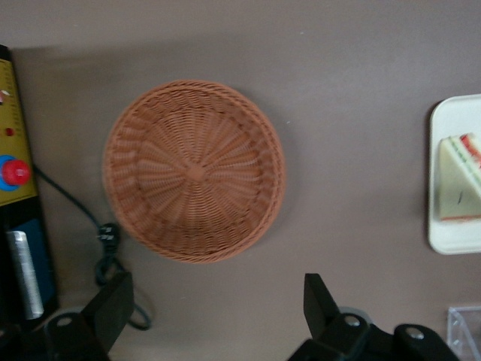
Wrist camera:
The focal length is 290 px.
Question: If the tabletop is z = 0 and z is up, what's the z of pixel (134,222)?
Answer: It's 48 mm up.

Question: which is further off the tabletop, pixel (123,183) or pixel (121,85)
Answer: Pixel (123,183) is higher.

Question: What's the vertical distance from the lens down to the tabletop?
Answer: The camera is at 506 mm.

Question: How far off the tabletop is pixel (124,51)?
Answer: Its height is 0 mm.

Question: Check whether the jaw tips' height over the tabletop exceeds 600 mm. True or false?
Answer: False

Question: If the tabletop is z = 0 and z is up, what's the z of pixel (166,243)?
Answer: It's 42 mm up.

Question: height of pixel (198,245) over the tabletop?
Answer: It's 35 mm up.

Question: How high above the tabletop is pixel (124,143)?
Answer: Its height is 37 mm.

